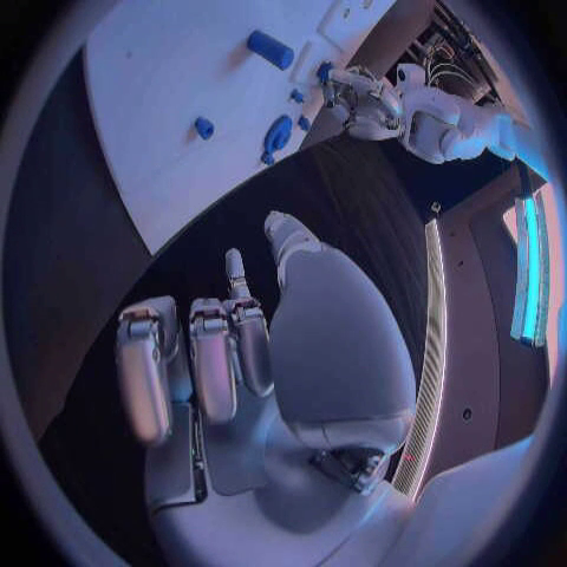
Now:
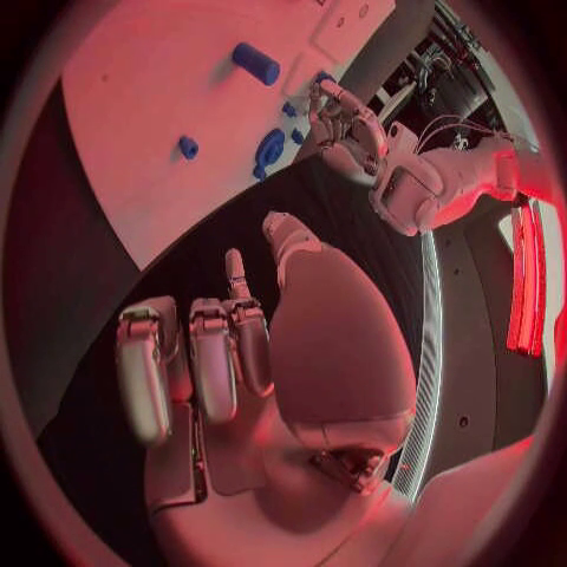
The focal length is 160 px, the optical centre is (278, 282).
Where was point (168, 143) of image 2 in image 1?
[185, 124]
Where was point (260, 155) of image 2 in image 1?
[268, 141]
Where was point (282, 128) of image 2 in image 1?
[290, 114]
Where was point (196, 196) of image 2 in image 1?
[208, 180]
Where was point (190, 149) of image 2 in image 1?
[207, 129]
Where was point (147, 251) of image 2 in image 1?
[159, 234]
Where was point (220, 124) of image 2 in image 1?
[233, 108]
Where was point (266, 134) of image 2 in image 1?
[275, 120]
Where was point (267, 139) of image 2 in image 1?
[276, 126]
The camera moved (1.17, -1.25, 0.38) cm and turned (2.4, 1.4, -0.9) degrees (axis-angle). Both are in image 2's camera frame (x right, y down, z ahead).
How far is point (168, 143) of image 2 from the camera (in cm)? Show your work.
Same point in image 1: (185, 124)
Lens distortion: too large to triangulate
Estimated depth ≈ 9.3 cm
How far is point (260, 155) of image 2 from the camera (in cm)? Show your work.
Same point in image 1: (268, 141)
Lens distortion: too large to triangulate
Estimated depth ≈ 22.9 cm
